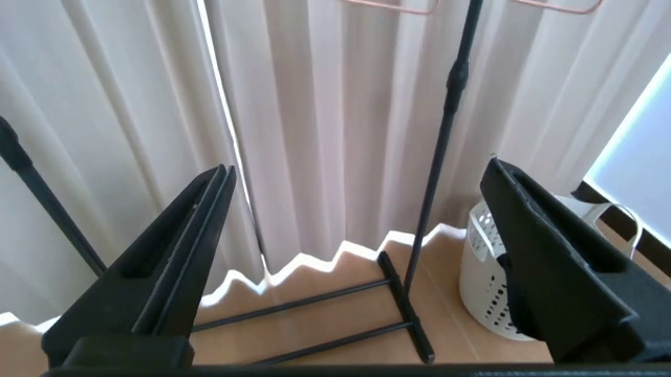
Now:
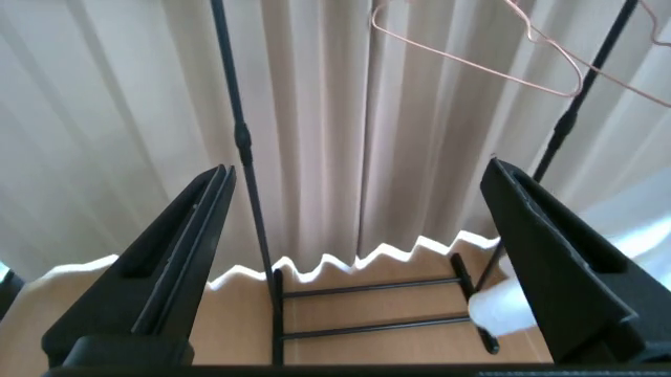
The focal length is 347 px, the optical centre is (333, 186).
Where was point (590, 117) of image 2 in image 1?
[498, 80]
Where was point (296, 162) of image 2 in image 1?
[150, 166]
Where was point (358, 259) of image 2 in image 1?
[270, 274]
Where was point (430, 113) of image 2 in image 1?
[310, 87]
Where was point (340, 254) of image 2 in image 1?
[247, 272]
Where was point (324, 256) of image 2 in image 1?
[230, 276]
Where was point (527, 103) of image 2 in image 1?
[427, 68]
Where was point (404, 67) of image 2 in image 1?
[263, 29]
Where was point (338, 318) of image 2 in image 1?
[247, 351]
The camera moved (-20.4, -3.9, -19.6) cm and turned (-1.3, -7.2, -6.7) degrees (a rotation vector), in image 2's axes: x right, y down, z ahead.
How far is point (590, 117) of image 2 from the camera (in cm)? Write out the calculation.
Match in image 1: (498, 80)
Lens distortion: small
Corrected for the turn = (498, 80) rotated by (1.3, 7.2, 6.7) degrees = (570, 87)
Disparity in y = 87 − 117 = -30 px
Pixels from centre = 87 − 186 = -99 px
Depth = (focal length × move down − pixels from centre × move ahead) / disparity = (347 × (-3.9) − (-99) × (-19.6)) / (-30) = (-1353.3 − 1940.4) / (-30) = -3293.7 / (-30) = 109.8 cm
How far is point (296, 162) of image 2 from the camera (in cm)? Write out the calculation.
Match in image 1: (150, 166)
Lens distortion: small
Corrected for the turn = (150, 166) rotated by (1.3, 7.2, 6.7) degrees = (206, 142)
Disparity in x = 206 − 296 = -90 px
Pixels from centre = 206 − 333 = -127 px
Depth = (focal length × move right − pixels from centre × move ahead) / disparity = (347 × (-20.4) − (-127) × (-19.6)) / (-90) = (-7078.8 − 2489.2) / (-90) = -9568 / (-90) = 106.3 cm
